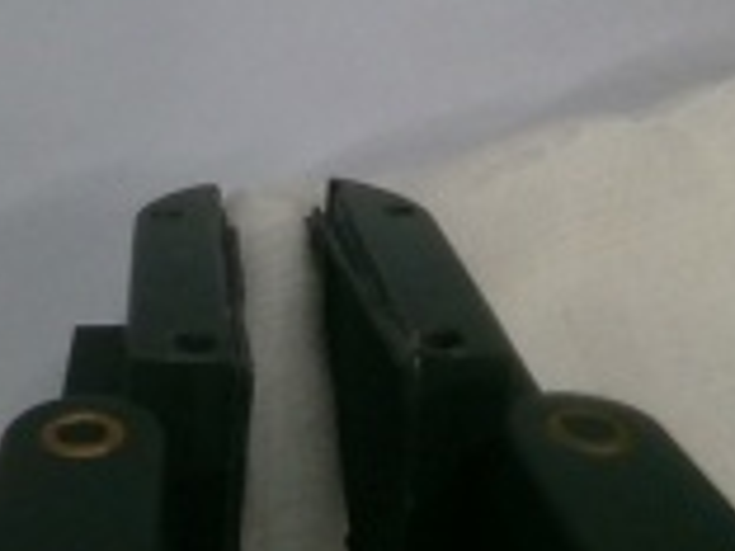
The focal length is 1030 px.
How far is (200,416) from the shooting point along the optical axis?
0.074 metres

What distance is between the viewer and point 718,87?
0.420 ft

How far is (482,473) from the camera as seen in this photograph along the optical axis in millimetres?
75

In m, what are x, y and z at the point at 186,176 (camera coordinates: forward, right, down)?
(0.124, -0.022, -0.012)

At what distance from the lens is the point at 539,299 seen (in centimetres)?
10.6

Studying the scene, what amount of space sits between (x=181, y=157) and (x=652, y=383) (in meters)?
0.059

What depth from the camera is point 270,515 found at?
89mm

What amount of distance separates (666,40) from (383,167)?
0.053 meters

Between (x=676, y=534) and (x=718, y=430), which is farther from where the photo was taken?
(x=718, y=430)

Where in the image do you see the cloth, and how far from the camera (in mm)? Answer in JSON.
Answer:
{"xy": [676, 289], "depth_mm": 109}

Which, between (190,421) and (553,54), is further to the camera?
(553,54)

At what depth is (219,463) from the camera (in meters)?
0.075

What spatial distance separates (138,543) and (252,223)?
0.051 meters

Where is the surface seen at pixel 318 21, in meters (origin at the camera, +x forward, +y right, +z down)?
(0.140, -0.007, -0.035)

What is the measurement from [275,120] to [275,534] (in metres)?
0.060

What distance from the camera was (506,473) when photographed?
0.071 metres

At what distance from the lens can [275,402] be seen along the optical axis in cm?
9.4

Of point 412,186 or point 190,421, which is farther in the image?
point 412,186
